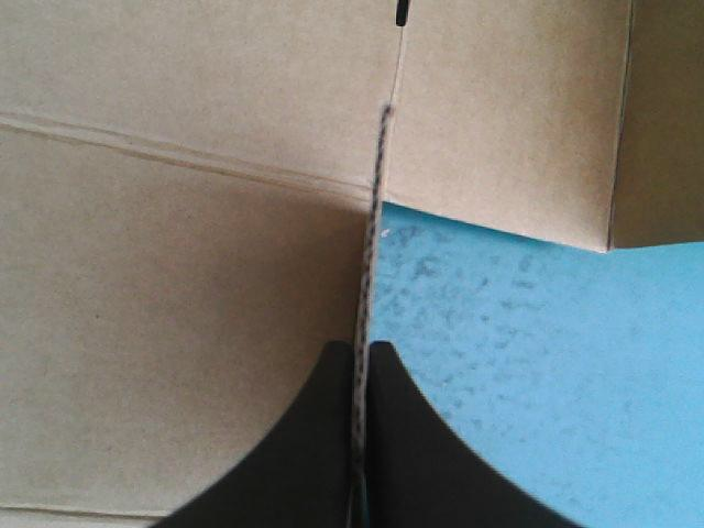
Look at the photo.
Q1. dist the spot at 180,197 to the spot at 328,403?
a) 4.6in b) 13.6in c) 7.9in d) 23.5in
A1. a) 4.6in

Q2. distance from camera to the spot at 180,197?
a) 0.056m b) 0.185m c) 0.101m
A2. b) 0.185m

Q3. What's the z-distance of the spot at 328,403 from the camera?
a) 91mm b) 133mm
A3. a) 91mm

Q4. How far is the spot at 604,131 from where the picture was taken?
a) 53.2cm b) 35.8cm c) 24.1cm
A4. c) 24.1cm

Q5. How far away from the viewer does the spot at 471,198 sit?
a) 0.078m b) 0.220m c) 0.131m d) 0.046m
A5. b) 0.220m

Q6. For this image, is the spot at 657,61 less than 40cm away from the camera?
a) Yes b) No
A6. a) Yes

